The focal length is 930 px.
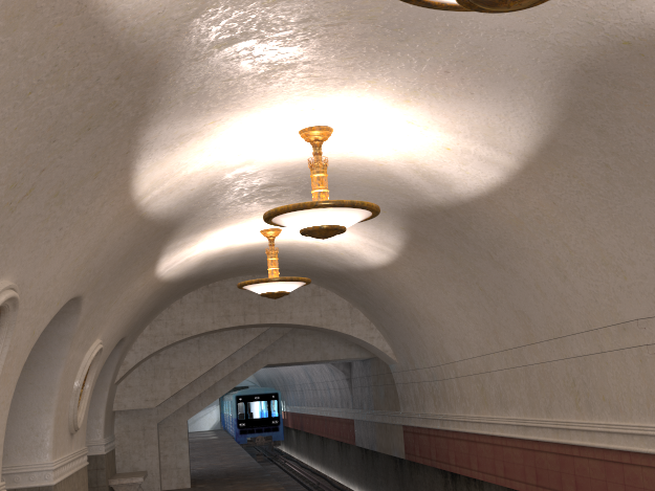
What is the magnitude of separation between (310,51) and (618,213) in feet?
9.37

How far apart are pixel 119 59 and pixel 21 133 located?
2.10ft

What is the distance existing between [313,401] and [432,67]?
1018 inches

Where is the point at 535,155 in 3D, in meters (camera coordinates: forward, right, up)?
(7.49, 1.68, 0.73)

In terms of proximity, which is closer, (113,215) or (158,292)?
(113,215)

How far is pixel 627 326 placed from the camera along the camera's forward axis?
8248 mm

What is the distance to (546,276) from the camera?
9.34 meters

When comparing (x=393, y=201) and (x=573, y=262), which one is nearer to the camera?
(x=573, y=262)

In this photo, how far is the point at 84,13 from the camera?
13.7ft

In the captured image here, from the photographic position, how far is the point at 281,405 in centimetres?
4155

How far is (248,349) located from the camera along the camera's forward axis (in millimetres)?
18864

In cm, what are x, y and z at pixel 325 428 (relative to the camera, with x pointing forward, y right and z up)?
(2926, -6, -581)

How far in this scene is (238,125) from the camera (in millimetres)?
7438

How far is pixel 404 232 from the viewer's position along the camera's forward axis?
11468 millimetres

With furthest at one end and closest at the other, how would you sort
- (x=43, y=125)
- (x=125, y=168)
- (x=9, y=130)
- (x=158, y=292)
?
(x=158, y=292) → (x=125, y=168) → (x=43, y=125) → (x=9, y=130)

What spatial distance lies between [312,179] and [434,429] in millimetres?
8881

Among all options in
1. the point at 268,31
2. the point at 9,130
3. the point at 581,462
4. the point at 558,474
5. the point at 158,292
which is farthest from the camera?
the point at 158,292

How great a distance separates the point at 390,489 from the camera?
66.4 ft

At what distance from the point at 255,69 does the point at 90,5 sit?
2171 mm

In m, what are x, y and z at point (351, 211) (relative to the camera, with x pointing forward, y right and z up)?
(7.73, 0.20, 0.28)

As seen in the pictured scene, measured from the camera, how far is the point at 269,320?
17.4 m

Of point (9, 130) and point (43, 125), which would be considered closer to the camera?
point (9, 130)

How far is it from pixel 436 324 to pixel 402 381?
13.4 ft
